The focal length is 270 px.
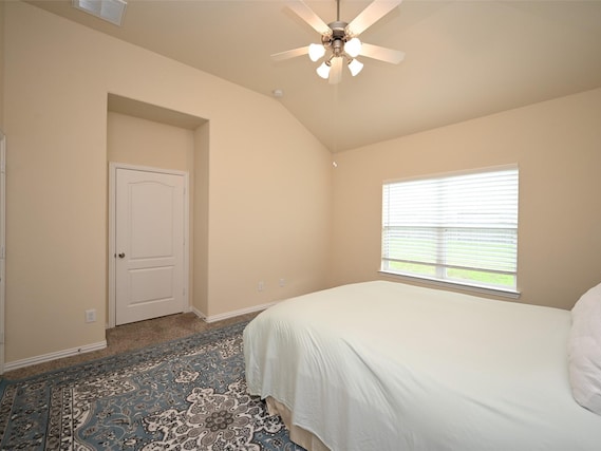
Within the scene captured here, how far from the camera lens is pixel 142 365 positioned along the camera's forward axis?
7.97 feet

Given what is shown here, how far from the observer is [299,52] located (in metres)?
2.09

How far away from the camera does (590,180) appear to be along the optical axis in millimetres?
2417

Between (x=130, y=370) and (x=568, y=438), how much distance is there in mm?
2791

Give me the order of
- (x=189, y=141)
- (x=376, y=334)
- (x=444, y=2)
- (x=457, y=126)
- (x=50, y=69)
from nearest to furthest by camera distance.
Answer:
(x=376, y=334) < (x=444, y=2) < (x=50, y=69) < (x=457, y=126) < (x=189, y=141)

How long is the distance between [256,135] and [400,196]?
2249mm

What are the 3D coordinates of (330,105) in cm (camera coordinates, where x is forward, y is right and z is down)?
(377, 42, -168)

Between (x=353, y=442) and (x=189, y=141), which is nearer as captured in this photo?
(x=353, y=442)

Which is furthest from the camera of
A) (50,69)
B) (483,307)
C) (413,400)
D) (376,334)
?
(50,69)

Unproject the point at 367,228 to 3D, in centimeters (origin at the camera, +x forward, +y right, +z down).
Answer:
(429, 107, 5)

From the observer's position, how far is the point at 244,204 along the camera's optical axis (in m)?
3.77

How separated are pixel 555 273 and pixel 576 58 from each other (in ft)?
6.39

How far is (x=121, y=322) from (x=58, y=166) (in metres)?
1.90

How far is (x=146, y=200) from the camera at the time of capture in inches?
140

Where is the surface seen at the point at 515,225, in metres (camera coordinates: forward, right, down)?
(2.86, 2.35, 0.00)

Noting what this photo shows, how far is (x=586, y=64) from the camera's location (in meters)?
2.22

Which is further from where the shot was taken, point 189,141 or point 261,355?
point 189,141

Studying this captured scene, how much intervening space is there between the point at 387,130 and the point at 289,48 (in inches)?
67.3

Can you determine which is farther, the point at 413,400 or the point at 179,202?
the point at 179,202

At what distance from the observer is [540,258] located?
2699 mm

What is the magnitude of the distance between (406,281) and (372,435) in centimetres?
290

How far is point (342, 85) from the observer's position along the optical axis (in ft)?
11.0

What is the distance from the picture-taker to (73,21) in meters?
2.65
